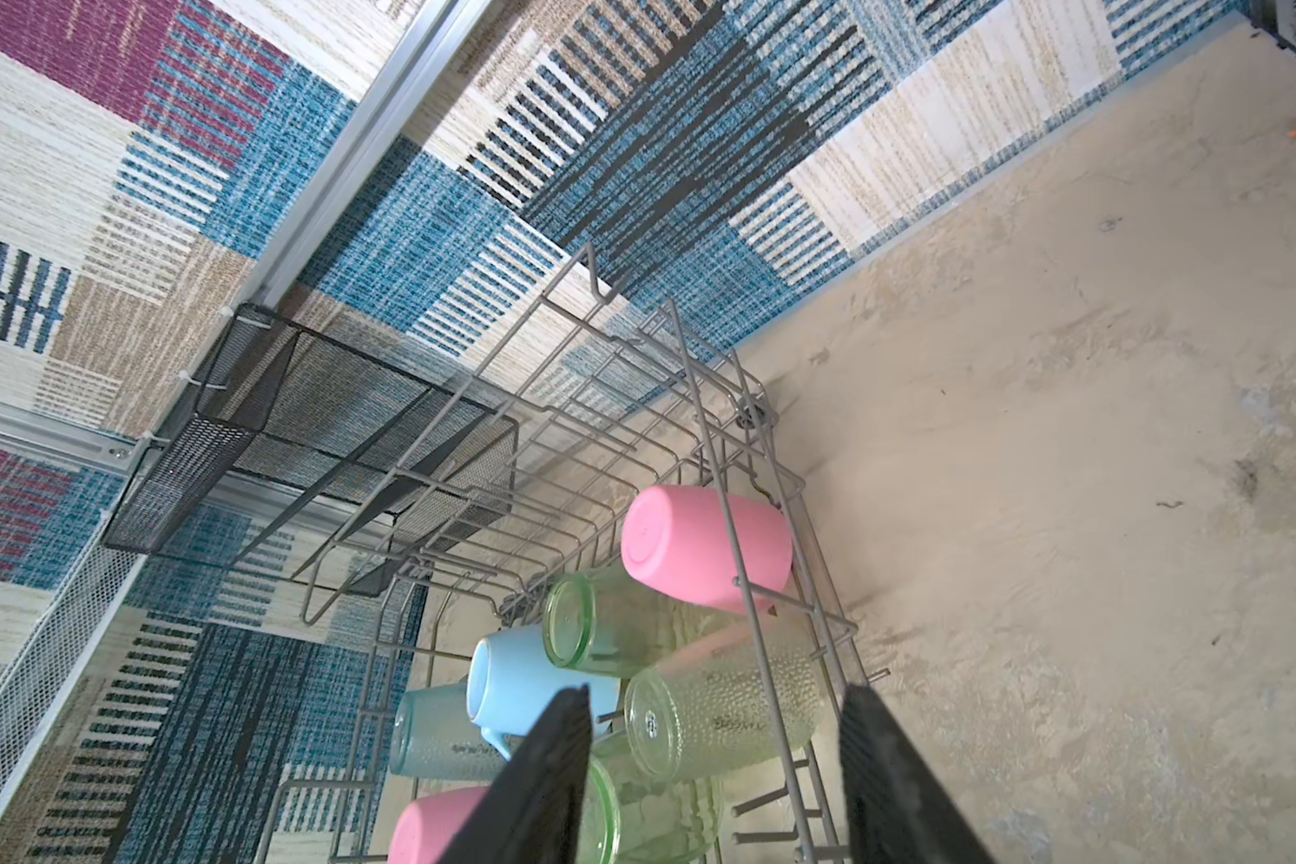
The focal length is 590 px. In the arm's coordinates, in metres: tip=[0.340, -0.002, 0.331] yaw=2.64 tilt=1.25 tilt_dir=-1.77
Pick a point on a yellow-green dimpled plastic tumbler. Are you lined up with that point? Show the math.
Yellow-green dimpled plastic tumbler: pixel (698, 716)
Going straight down, the gripper lands at: (1148, 824)
Offset right in the picture ≈ -0.167 m
Offset up in the picture ≈ 0.047 m
Picture right, in the arm's axes = (cos(yaw), sin(yaw)) = (cos(2.64), sin(2.64)) = (-0.877, 0.481)
Picture up, in the arm's axes = (-sin(yaw), cos(yaw)) = (-0.481, -0.877)
Move = offset right × picture right + offset up × picture up = -0.167 × (-0.877, 0.481) + 0.047 × (-0.481, -0.877) = (0.124, -0.122) m
Goal = tip + move = (0.340, -0.002) + (0.124, -0.122) = (0.464, -0.124) m
Length of the move = √(0.124² + (-0.122)²) = 0.174 m
Lined up (within 0.02 m)? 0.174 ≥ 0.02, so no
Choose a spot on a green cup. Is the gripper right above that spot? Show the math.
Green cup: pixel (616, 626)
Going straight down, the gripper lands at: (1148, 824)
Offset right in the picture ≈ -0.263 m
Offset up in the picture ≈ 0.117 m
Picture right, in the arm's axes = (cos(yaw), sin(yaw)) = (cos(2.64), sin(2.64)) = (-0.877, 0.481)
Picture up, in the arm's axes = (-sin(yaw), cos(yaw)) = (-0.481, -0.877)
Move = offset right × picture right + offset up × picture up = -0.263 × (-0.877, 0.481) + 0.117 × (-0.481, -0.877) = (0.174, -0.229) m
Goal = tip + move = (0.340, -0.002) + (0.174, -0.229) = (0.514, -0.231) m
Length of the move = √(0.174² + (-0.229)²) = 0.288 m
Lined up (within 0.02 m)? 0.288 ≥ 0.02, so no
